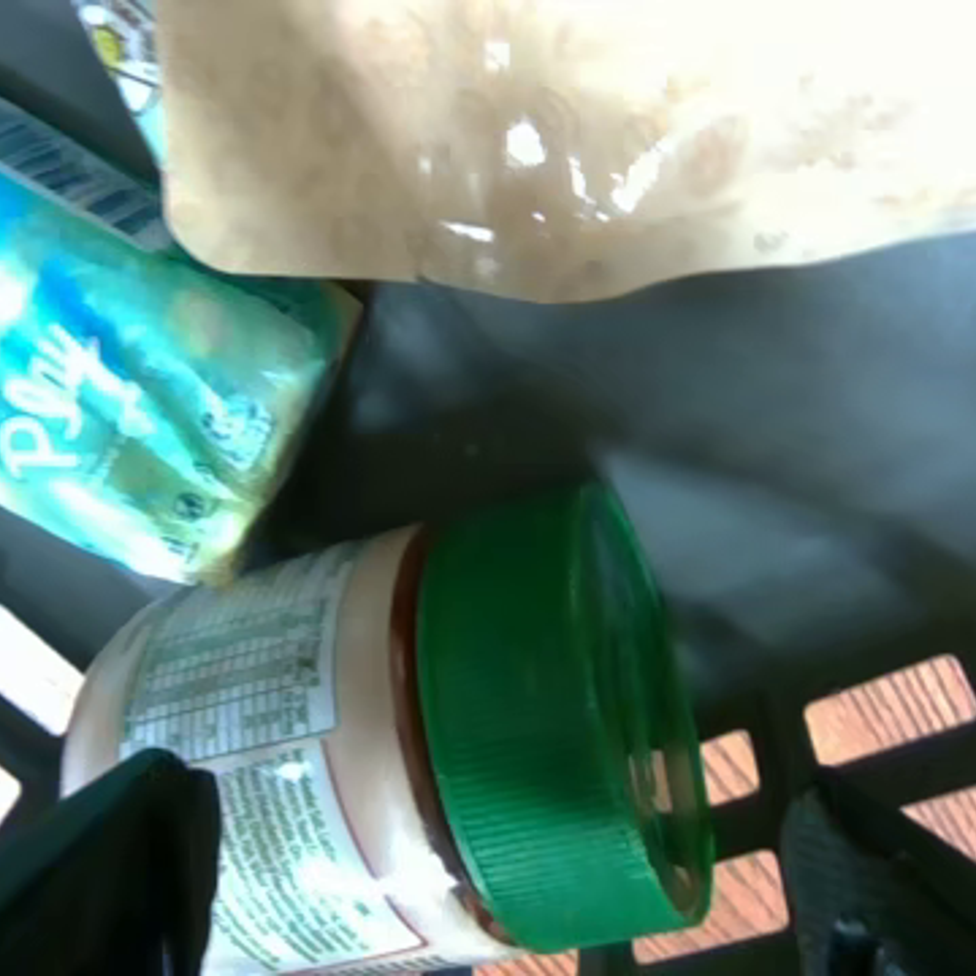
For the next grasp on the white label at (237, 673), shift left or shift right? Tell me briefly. Left, judging by the image.
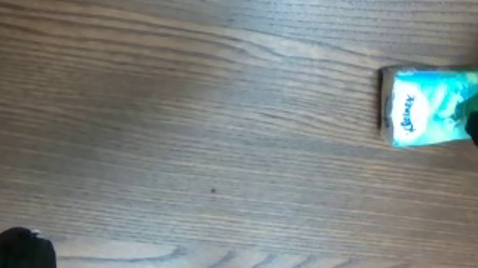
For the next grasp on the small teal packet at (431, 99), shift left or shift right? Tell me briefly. Right, judging by the image.
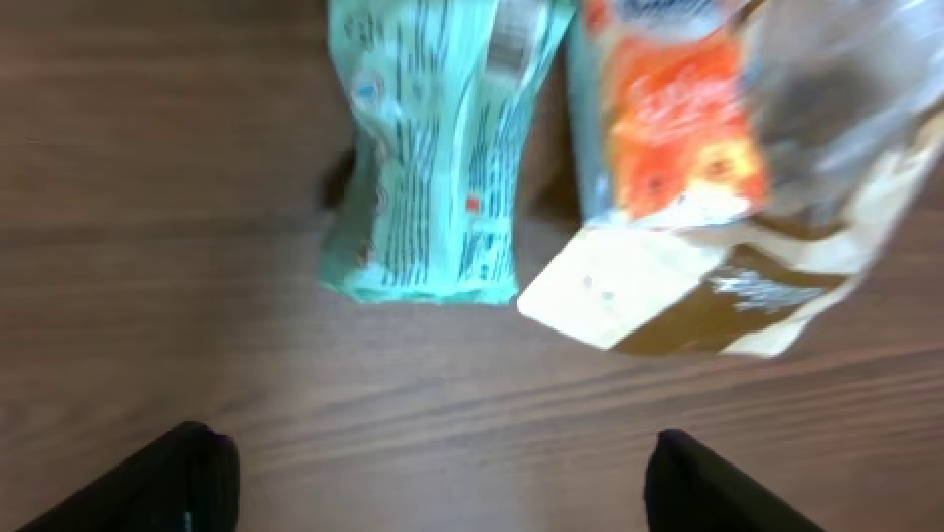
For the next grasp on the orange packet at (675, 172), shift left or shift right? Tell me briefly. Right, judging by the image.
